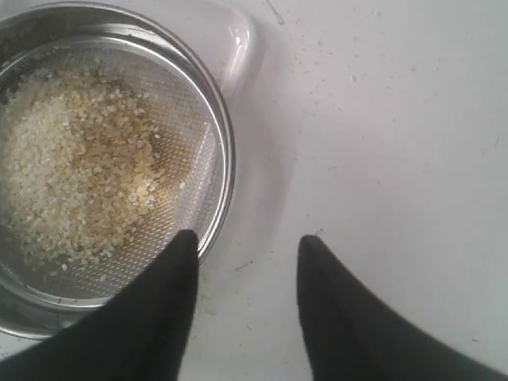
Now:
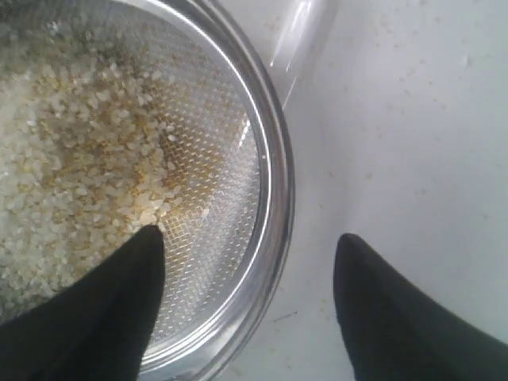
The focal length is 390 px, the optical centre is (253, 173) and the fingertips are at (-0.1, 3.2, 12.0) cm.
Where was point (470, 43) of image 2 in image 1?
[353, 67]
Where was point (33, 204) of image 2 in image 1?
[65, 179]
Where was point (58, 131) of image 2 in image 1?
[83, 129]
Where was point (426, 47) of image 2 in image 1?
[325, 71]
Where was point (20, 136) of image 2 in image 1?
[58, 132]
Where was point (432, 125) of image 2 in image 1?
[334, 122]
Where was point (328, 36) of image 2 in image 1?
[259, 68]
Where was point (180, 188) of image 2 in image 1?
[164, 170]
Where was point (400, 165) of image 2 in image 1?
[316, 151]
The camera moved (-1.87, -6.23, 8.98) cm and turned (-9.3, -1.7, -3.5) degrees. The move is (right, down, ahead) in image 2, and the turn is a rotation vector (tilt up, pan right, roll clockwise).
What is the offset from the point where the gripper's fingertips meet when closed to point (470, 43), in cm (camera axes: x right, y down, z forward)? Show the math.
Same point in image 1: (353, 67)
Lens distortion: small
Without the rotation = (353, 67) rotated by (9.3, 1.7, 3.5) degrees = (381, 1)
Disparity in x = 381 − 470 = -89 px
Pixels from centre = 381 − 253 = 128 px
Depth = (focal length × move right − pixels from centre × move ahead) ÷ disparity = (390 × (-1.87) − 128 × 8.98) ÷ (-89) = (-729.3 − 1149.44) ÷ (-89) = -1878.74 ÷ (-89) = 21.1 cm
Right of the camera = (x − centre x) × depth ÷ focal length = (470 − 253) × 21.1 ÷ 390 = 11.7 cm
Down from the camera = (y − centre y) × depth ÷ focal length = (43 − 173) × 21.1 ÷ 390 = -7.0 cm
Offset = (right, down, depth) − fingertips = (11.7, -7.0, 21.1) − (-0.1, 3.2, 12.0) = (11.8, -10.2, 9.1) cm
Between the fingers? no
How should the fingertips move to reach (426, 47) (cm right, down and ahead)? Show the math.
Same point in image 1: (325, 71)
Lens distortion: small
Without the rotation = (325, 71) rotated by (9.3, 1.7, 3.5) degrees = (350, 4)
Disparity in x = 350 − 426 = -76 px
Pixels from centre = 350 − 253 = 97 px
Depth = (focal length × move right − pixels from centre × move ahead) ÷ disparity = (390 × (-1.87) − 97 × 8.98) ÷ (-76) = (-729.3 − 871.06) ÷ (-76) = -1600.36 ÷ (-76) = 21.1 cm
Right of the camera = (x − centre x) × depth ÷ focal length = (426 − 253) × 21.1 ÷ 390 = 9.4 cm
Down from the camera = (y − centre y) × depth ÷ focal length = (47 − 173) × 21.1 ÷ 390 = -6.8 cm
Offset = (right, down, depth) − fingertips = (9.4, -6.8, 21.1) − (-0.1, 3.2, 12.0) = (9.5, -10.0, 9.1) cm
Between the fingers? no
